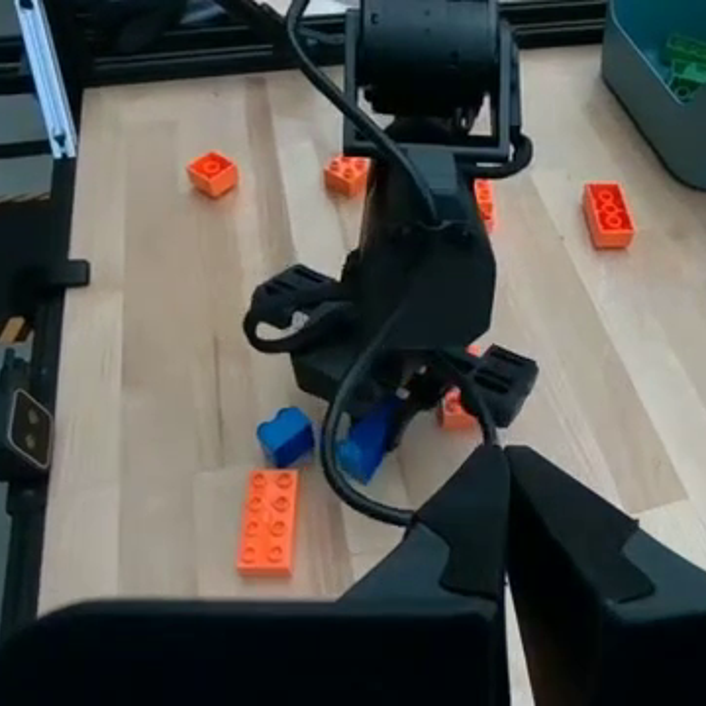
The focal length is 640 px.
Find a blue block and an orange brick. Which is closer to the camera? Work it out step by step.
Blue block: pixel (285, 434), depth ≈ 41.6 cm
Orange brick: pixel (608, 218), depth ≈ 56.6 cm
Compare the depths: 41.6 < 56.6
Answer: blue block
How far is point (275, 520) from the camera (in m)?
0.395
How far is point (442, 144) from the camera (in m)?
0.295
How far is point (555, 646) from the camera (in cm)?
7.4
